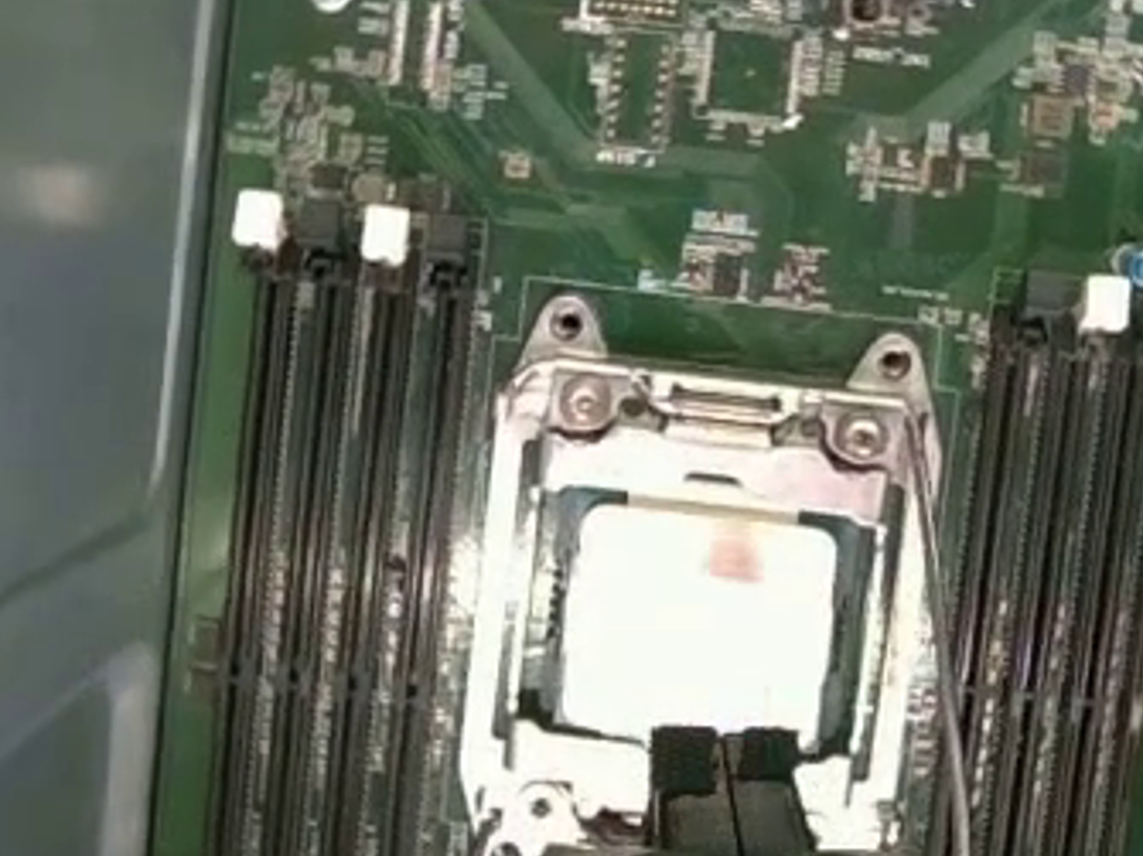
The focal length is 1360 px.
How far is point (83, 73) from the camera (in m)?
0.18
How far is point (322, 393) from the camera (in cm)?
23.0
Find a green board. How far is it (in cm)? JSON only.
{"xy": [1113, 63], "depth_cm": 22.8}
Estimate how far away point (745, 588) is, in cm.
22.4
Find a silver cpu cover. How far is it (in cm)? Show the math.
Position in the image: (697, 537)
Edges: (482, 584), (931, 626)
Span in the image = √((931 - 482)² + (626 - 584)²) = 451 px
Real span ≈ 7.7 cm
Depth = focal length × real span / span in the image = 1360 × 7.7 / 451 = 23.2 cm
